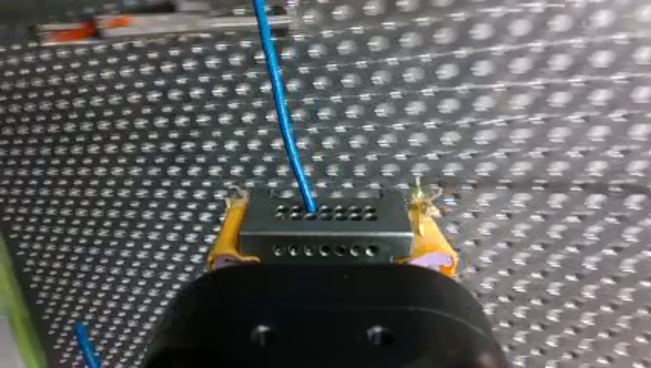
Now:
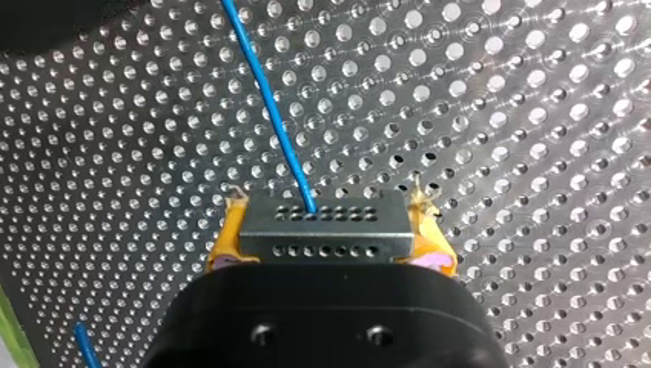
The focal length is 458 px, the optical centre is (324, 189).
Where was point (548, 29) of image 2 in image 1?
[533, 223]
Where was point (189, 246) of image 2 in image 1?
hidden
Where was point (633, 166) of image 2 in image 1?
[597, 333]
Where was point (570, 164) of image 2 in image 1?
[547, 324]
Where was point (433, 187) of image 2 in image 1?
hidden
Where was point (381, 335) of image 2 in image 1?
on the gripper
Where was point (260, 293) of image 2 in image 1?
on the gripper
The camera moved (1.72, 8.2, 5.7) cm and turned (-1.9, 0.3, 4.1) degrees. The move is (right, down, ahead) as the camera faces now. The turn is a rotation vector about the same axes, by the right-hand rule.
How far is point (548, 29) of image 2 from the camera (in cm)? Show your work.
In image 1: (533, 223)
Lens distortion: small
Corrected for the turn = (533, 223) rotated by (1.9, -0.3, -4.1) degrees = (531, 193)
Disparity in y = 193 − 29 = 164 px
Pixels from centre = 193 − 189 = 4 px
Depth = (focal length × move down − pixels from centre × move ahead) / disparity = (458 × 8.2 − 4 × 5.7) / 164 = (3755.6 − 22.8) / 164 = 3732.8 / 164 = 22.8 cm
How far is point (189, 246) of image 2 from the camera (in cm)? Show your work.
In image 1: hidden, so can't triangulate
Depth by eye ≈ 37.7 cm
